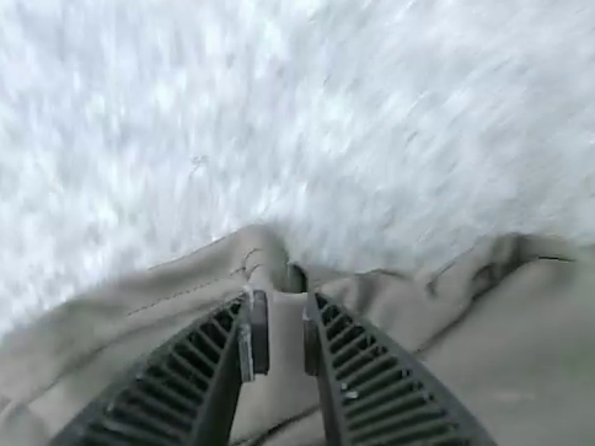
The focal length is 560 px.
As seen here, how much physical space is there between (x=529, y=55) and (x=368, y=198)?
2.77 inches

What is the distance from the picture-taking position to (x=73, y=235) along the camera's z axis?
0.587ft

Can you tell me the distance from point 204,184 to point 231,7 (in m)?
0.055

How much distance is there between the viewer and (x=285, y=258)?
0.185 meters

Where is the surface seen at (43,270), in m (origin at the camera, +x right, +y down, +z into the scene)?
(-0.082, 0.015, 0.180)

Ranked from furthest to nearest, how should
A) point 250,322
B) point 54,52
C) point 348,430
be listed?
point 54,52 → point 250,322 → point 348,430

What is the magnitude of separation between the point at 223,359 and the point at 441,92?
4.73 inches

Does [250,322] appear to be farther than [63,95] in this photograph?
No

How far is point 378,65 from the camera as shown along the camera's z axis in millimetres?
179

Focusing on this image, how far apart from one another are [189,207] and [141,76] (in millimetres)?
43

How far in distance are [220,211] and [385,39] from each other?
7.6cm

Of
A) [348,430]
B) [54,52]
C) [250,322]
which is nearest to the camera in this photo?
[348,430]

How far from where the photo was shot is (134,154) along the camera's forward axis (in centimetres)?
17.5

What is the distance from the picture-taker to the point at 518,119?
7.46 inches

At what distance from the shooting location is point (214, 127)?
176 mm

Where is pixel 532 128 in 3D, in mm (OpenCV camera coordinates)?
(79, -32, 191)

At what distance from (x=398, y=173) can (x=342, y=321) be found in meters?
0.082

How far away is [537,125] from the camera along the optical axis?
19.1 centimetres

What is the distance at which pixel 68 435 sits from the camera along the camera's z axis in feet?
0.271

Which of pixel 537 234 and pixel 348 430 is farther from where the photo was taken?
pixel 537 234

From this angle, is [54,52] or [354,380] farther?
[54,52]

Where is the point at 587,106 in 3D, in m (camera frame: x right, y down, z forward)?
(0.098, -0.040, 0.192)

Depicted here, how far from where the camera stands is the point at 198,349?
110mm
